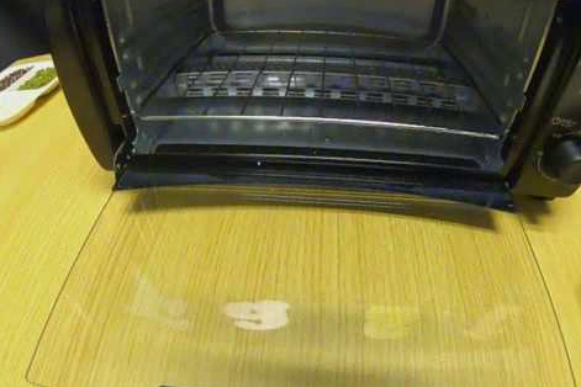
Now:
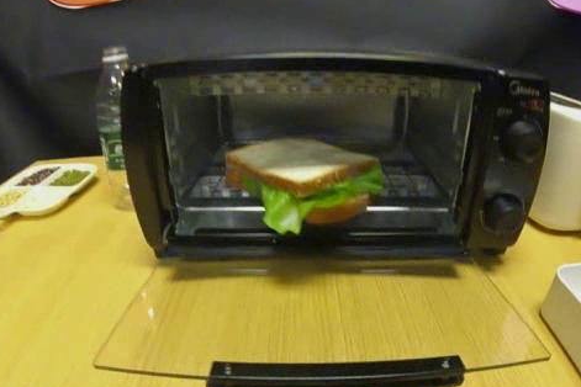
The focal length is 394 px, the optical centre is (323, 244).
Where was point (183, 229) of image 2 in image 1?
[143, 147]
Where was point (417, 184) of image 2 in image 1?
[455, 94]
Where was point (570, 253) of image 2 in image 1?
out of view
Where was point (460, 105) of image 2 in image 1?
[533, 11]
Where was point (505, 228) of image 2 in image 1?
[567, 179]
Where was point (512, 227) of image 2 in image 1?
[576, 179]
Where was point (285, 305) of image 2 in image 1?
[269, 250]
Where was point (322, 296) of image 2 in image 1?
[317, 242]
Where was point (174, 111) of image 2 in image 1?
[124, 1]
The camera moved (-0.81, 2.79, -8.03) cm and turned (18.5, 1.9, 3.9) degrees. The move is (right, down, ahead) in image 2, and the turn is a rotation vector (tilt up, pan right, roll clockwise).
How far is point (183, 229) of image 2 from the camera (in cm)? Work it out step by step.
Same point in image 1: (143, 147)
Lens distortion: too large to triangulate
Estimated depth ≈ 32.1 cm
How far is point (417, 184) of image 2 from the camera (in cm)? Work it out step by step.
Same point in image 1: (455, 94)
Lens distortion: too large to triangulate
Estimated depth ≈ 36.5 cm
